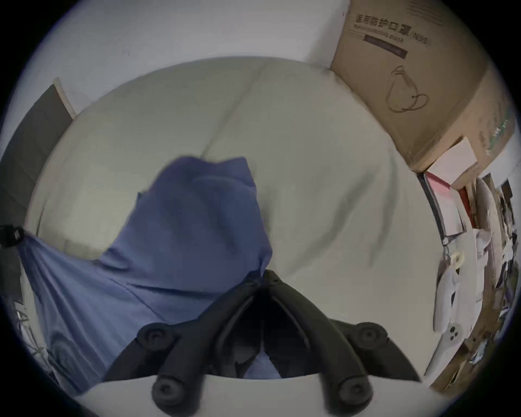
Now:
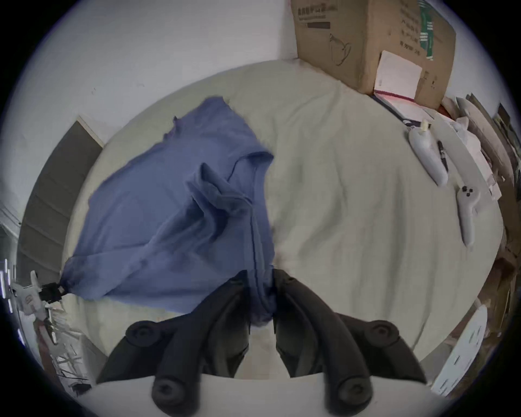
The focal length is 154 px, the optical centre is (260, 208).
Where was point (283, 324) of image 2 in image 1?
on the gripper
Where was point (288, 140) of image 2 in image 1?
hidden
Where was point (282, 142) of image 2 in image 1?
hidden
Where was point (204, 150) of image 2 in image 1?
[142, 272]
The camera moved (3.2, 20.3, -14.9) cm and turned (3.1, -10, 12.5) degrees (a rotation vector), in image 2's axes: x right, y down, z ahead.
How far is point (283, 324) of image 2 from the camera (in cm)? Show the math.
In image 1: it moves with the camera, so can't triangulate
Depth by eye ≈ 7.2 cm
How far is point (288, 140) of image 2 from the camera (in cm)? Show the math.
In image 1: hidden, so can't triangulate
Depth by eye ≈ 24.5 cm
